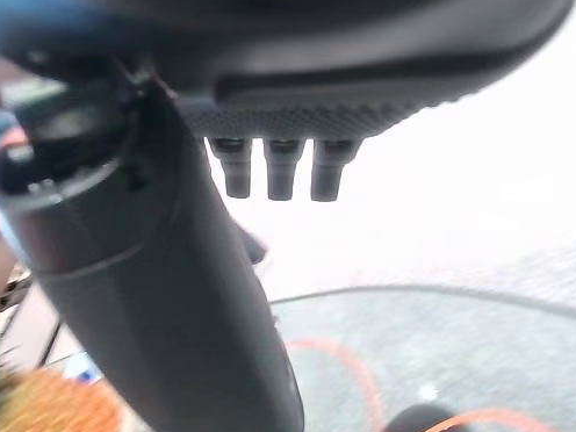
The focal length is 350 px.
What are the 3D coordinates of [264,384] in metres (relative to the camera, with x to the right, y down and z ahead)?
(-0.005, 0.039, 0.079)

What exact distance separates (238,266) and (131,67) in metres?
0.042

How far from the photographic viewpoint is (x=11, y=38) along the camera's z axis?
45mm

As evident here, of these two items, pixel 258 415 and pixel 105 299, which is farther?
pixel 258 415

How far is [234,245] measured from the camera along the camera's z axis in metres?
0.073

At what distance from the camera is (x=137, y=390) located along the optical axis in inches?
2.88

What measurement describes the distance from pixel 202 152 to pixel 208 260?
0.021 m

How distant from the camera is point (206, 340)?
0.070 metres

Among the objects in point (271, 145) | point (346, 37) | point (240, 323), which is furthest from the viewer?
point (271, 145)

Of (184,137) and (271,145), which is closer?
(184,137)

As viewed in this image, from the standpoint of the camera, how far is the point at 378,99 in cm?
5.8

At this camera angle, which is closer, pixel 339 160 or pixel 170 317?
pixel 170 317

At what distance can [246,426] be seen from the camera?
0.268 ft

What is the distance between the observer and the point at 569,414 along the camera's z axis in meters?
0.214

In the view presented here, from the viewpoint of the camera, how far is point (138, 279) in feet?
0.199

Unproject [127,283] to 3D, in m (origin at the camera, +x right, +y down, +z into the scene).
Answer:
(-0.029, 0.012, 0.060)

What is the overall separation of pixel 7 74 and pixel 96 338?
0.048 metres

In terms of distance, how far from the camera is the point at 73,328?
2.51 inches

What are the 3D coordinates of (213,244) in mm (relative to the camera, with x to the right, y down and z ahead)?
(-14, 6, 66)

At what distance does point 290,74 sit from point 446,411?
0.922 feet

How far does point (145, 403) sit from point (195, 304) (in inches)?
1.17

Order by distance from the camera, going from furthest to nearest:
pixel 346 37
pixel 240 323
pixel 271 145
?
pixel 271 145 → pixel 240 323 → pixel 346 37
